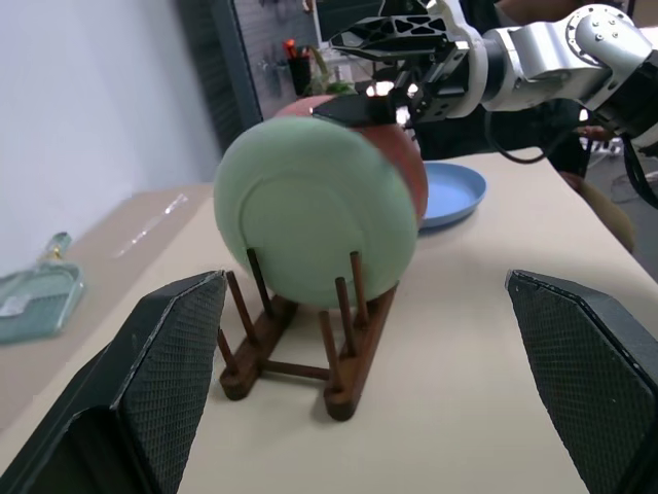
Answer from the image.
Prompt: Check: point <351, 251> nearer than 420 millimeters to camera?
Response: Yes

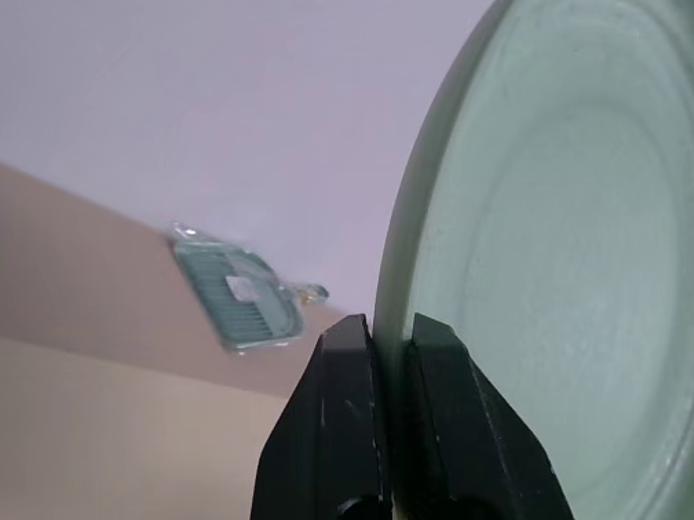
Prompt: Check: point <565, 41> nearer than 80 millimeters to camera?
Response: No

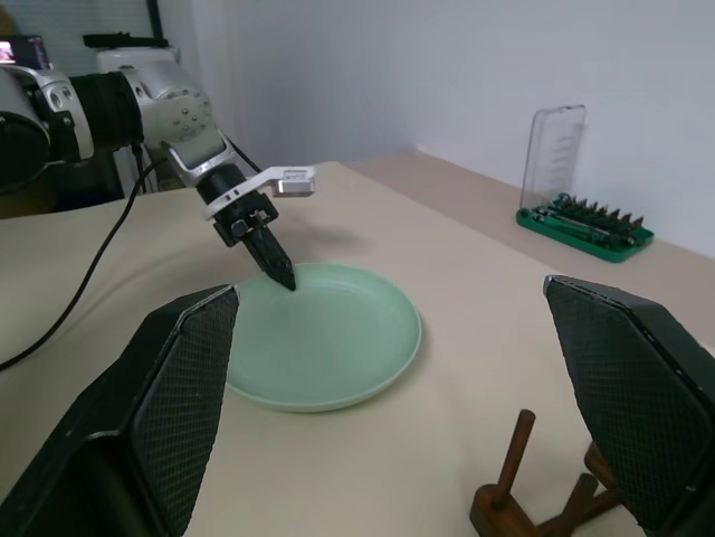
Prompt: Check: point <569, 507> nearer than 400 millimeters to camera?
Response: Yes

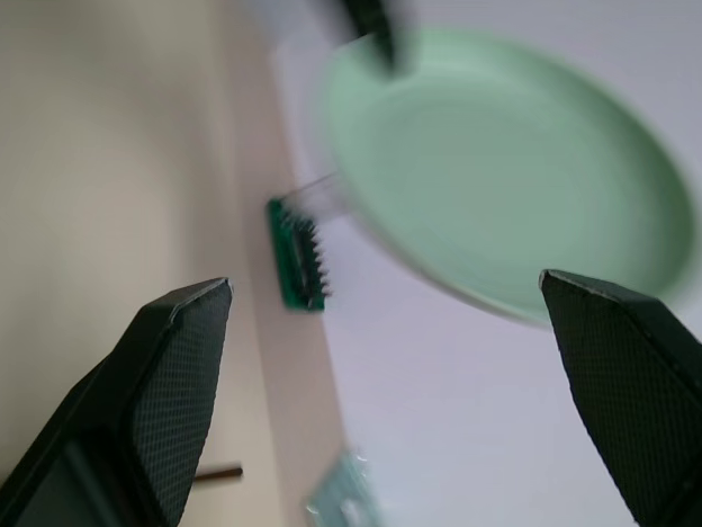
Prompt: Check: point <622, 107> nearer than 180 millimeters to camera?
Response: No

